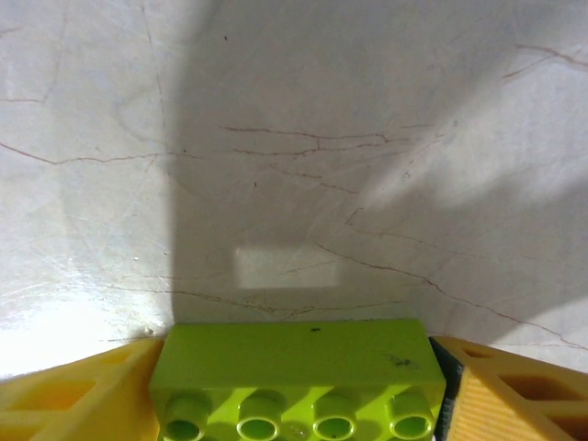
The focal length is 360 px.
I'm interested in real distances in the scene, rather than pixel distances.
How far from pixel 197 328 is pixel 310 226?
39mm

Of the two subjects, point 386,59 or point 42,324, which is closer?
point 386,59

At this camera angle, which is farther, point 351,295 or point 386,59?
point 351,295

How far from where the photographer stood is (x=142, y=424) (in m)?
0.078

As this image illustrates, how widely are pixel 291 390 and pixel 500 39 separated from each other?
76 mm

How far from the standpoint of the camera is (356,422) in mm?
73

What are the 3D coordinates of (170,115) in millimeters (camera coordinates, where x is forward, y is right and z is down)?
(68, -22, -20)

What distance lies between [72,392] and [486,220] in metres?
0.092

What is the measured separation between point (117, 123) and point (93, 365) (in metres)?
0.050

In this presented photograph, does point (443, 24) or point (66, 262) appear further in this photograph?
point (66, 262)

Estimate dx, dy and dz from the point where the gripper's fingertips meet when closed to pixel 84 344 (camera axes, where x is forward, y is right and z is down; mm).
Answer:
(3, -56, -2)

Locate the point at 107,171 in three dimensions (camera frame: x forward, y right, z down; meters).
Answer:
(0.073, -0.037, -0.010)

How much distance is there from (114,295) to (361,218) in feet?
0.204

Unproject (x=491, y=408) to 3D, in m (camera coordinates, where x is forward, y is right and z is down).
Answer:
(0.063, 0.036, 0.033)

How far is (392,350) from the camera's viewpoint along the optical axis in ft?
0.267

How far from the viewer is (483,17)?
60mm

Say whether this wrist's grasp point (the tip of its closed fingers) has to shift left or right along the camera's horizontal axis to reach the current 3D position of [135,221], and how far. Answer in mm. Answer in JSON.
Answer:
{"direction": "left", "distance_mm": 35}

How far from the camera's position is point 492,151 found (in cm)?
7.1

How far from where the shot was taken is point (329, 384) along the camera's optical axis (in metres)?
0.074

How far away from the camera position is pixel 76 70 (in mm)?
64

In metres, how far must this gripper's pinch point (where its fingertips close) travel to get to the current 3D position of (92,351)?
0.055

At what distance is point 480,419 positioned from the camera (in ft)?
0.220

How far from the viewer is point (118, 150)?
0.233 ft

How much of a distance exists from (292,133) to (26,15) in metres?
0.049
